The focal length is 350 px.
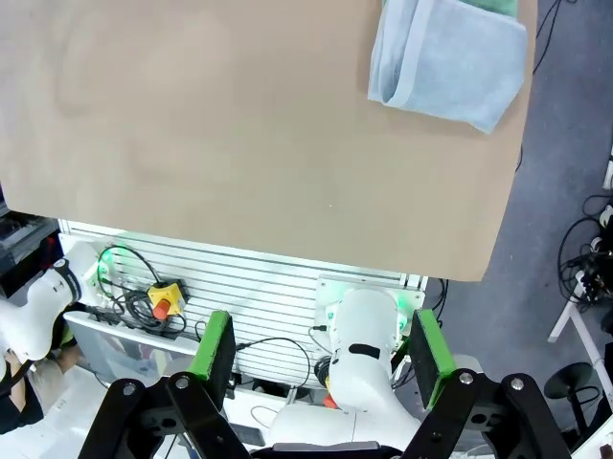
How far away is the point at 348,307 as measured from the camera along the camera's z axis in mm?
728

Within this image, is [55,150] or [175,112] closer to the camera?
[175,112]

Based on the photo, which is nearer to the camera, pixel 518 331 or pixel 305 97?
pixel 305 97

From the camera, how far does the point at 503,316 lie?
5.250ft

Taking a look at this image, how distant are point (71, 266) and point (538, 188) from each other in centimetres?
174.6

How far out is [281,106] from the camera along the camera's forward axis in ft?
1.57

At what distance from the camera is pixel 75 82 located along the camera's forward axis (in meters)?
0.52

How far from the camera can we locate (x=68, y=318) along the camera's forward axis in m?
1.00

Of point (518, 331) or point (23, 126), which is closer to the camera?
point (23, 126)

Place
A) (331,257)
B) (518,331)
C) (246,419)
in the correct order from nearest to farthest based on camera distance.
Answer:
(331,257)
(246,419)
(518,331)

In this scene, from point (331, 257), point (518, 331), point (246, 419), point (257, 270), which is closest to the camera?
point (331, 257)

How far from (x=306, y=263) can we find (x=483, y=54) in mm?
548

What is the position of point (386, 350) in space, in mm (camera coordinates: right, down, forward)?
(147, 213, 624)

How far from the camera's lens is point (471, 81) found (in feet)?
1.18

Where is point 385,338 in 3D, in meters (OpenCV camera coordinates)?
(0.150, 0.195, 0.649)

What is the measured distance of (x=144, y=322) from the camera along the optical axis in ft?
3.16

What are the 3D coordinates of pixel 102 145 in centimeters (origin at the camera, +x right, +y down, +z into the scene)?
(-39.7, -17.7, 56.9)

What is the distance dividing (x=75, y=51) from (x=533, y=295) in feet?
6.56

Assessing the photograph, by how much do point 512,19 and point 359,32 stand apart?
20.8 cm

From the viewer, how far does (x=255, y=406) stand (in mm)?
990

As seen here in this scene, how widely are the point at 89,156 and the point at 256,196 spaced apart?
368 millimetres

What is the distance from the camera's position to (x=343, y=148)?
0.49 m

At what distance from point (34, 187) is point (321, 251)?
2.355ft
